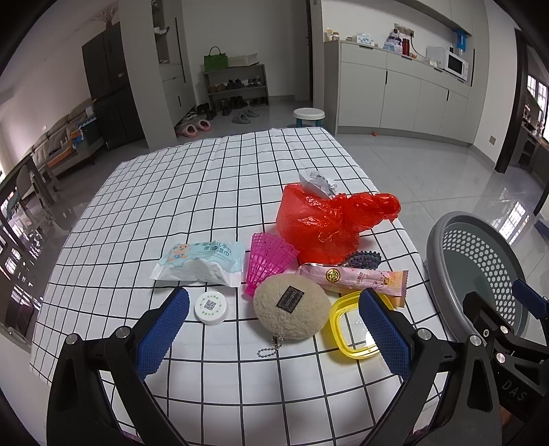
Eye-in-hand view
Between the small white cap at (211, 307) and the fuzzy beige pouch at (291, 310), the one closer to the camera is the fuzzy beige pouch.
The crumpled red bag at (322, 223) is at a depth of 21.7 cm.
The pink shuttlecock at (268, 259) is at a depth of 22.3 cm.
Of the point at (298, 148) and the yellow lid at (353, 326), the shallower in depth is the yellow lid at (353, 326).
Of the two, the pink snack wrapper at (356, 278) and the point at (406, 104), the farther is the point at (406, 104).
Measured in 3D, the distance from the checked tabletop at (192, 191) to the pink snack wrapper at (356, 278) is 32.5 cm.
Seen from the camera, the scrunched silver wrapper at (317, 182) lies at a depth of 21.4 cm.
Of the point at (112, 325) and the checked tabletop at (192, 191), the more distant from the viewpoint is the checked tabletop at (192, 191).
